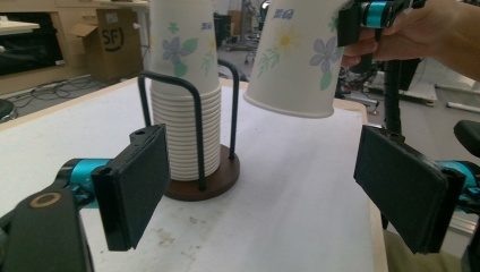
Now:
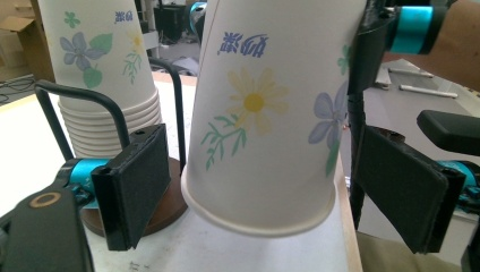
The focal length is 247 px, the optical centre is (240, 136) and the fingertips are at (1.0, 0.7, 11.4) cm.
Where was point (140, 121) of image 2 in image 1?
[209, 106]
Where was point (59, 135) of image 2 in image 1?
[146, 113]
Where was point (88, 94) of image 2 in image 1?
[178, 81]
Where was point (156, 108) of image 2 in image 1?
[218, 98]
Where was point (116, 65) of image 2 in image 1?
[197, 61]
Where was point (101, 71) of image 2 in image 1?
[187, 65]
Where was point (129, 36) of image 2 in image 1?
[208, 41]
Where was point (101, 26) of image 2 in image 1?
[191, 33]
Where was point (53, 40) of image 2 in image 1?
[158, 42]
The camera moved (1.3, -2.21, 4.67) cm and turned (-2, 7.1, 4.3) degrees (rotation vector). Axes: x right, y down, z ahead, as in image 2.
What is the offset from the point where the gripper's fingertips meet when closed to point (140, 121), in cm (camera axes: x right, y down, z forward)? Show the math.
In image 1: (209, 106)
Lens distortion: small
With the camera's turn undone = (209, 106) rotated by (2, -7.1, -4.3) degrees = (174, 100)
Disparity in x = 174 − 140 = 34 px
Pixels from centre = 174 − 240 = -66 px
Depth = (focal length × move right − pixels from centre × move ahead) ÷ disparity = (247 × 1.3 − (-66) × 4.67) ÷ 34 = (321.1 − (-308.22)) ÷ 34 = 629.32 ÷ 34 = 18.5 cm
Right of the camera = (x − centre x) × depth ÷ focal length = (140 − 240) × 18.5 ÷ 247 = -7.5 cm
Down from the camera = (y − centre y) × depth ÷ focal length = (121 − 136) × 18.5 ÷ 247 = -1.1 cm
From the fingertips = (right, down, depth) − fingertips = (-7.5, -1.1, 18.5) − (1.0, 0.7, 11.4) = (-8.5, -1.8, 7.1) cm
Between the fingers? no
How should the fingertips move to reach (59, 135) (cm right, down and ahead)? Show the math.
In image 1: (146, 113)
Lens distortion: small
With the camera's turn undone = (146, 113) rotated by (2, -7.1, -4.3) degrees = (107, 111)
Disparity in x = 107 − 59 = 48 px
Pixels from centre = 107 − 240 = -133 px
Depth = (focal length × move right − pixels from centre × move ahead) ÷ disparity = (247 × 1.3 − (-133) × 4.67) ÷ 48 = (321.1 − (-621.11)) ÷ 48 = 942.21 ÷ 48 = 19.6 cm
Right of the camera = (x − centre x) × depth ÷ focal length = (59 − 240) × 19.6 ÷ 247 = -14.4 cm
Down from the camera = (y − centre y) × depth ÷ focal length = (135 − 136) × 19.6 ÷ 247 = -0.1 cm
From the fingertips = (right, down, depth) − fingertips = (-14.4, -0.1, 19.6) − (1.0, 0.7, 11.4) = (-15.4, -0.8, 8.2) cm
Between the fingers? no
